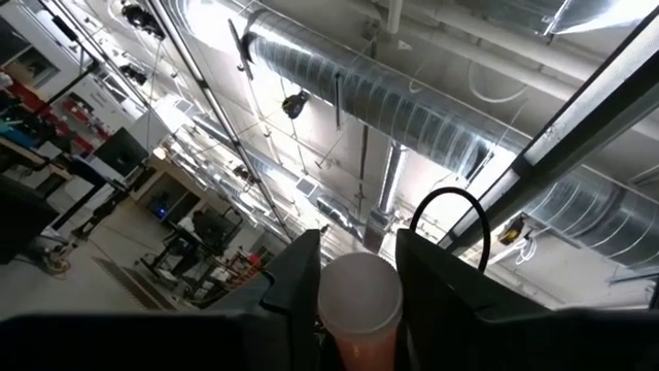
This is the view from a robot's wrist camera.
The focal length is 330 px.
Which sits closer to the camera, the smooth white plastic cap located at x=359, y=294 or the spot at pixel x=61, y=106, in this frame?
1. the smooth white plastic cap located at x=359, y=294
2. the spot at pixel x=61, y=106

1

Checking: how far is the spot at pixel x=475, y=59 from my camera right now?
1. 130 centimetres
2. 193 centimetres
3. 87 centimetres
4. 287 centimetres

2

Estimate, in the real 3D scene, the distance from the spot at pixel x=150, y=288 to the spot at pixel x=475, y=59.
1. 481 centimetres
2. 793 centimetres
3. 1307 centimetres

1

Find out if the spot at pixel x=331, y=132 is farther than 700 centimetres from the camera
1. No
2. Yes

1

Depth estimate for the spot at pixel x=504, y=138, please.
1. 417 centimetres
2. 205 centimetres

2

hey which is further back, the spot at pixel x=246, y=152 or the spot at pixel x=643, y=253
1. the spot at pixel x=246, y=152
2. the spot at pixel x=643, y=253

1

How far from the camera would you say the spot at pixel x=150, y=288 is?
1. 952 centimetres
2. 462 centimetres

2

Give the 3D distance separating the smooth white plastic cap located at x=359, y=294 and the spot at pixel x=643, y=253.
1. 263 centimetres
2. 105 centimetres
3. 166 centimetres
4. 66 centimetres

1

